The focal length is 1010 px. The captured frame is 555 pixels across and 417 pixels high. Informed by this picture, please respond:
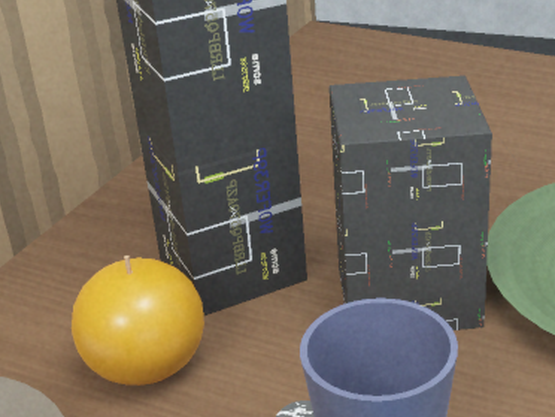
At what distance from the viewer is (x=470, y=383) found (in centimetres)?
53.3

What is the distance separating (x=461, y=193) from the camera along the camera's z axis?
20.54 inches

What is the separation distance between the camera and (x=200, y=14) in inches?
20.15

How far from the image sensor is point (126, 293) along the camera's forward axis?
524mm

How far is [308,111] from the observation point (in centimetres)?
81.9

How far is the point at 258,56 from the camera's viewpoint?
0.537m

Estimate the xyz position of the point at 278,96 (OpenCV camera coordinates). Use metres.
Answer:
(0.001, -0.061, 0.553)

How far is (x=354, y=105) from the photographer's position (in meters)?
0.539

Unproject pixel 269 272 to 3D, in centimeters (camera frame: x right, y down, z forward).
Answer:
(-0.5, 3.8, 60.7)

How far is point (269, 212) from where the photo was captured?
1.925 feet

